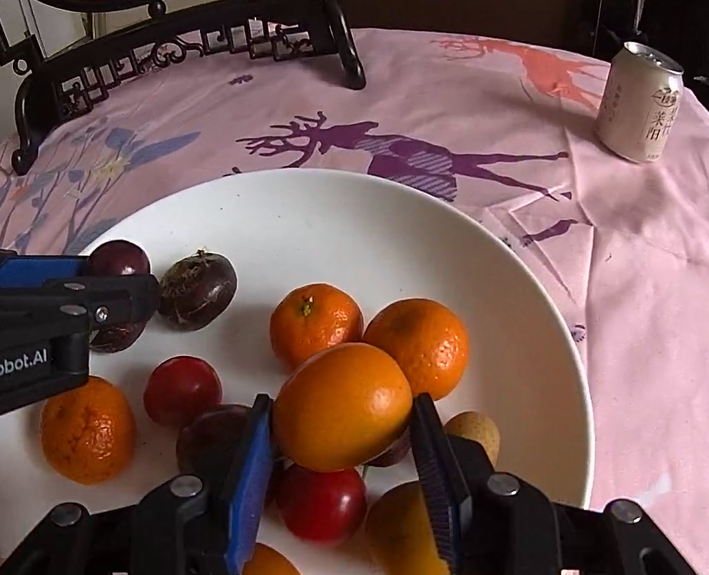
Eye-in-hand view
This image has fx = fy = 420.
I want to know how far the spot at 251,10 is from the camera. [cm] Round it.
35 centimeters

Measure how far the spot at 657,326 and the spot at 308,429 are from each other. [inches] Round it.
7 inches

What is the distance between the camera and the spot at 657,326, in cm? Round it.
18 centimeters

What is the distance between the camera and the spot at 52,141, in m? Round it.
0.37 meters

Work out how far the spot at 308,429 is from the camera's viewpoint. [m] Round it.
0.10 meters

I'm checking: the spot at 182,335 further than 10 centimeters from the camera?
Yes

